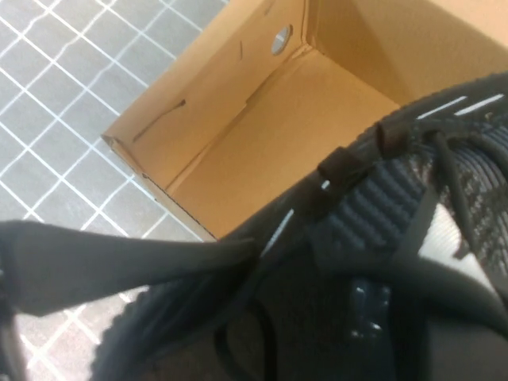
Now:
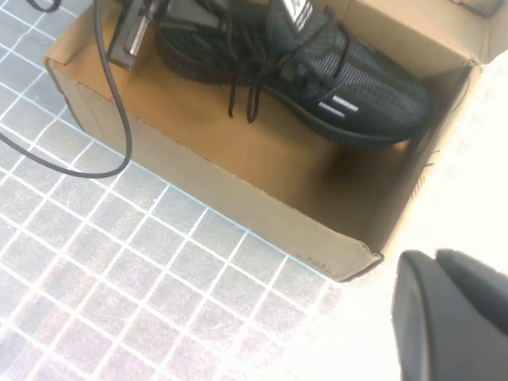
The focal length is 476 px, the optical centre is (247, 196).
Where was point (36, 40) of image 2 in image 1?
[117, 79]
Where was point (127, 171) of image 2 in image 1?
hidden
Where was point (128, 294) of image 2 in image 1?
out of view
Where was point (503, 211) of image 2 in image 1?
out of view
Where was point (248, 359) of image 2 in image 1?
out of view
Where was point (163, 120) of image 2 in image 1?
[252, 194]
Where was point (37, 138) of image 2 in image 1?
[104, 203]
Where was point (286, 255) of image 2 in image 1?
out of view
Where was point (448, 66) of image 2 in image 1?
out of view
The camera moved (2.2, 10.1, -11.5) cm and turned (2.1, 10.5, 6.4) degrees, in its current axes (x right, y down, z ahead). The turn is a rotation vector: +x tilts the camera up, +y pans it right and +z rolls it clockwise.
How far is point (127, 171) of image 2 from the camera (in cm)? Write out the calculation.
In image 1: hidden, so can't triangulate
Estimated depth ≈ 50.5 cm
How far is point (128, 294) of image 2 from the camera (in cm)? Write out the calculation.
In image 1: out of view, so can't triangulate
Estimated depth ≈ 46.2 cm
